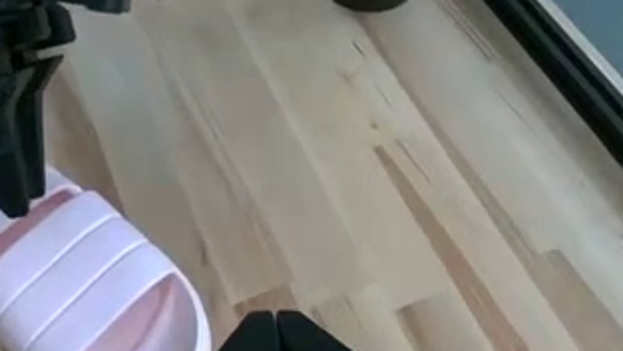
In three-dimensional space, how far apart are the point at (363, 176) and the point at (0, 10) (inches)?
about 11.0 in
Give me the depth of the point at (363, 176). Report lengths in inches.
about 18.6 in
Check whether the distance from the camera to the point at (0, 10) exceeds 6 in.
yes
Please determine how far apart the point at (98, 46) and the point at (574, 260) are. Report lengths in inches.
about 15.7 in
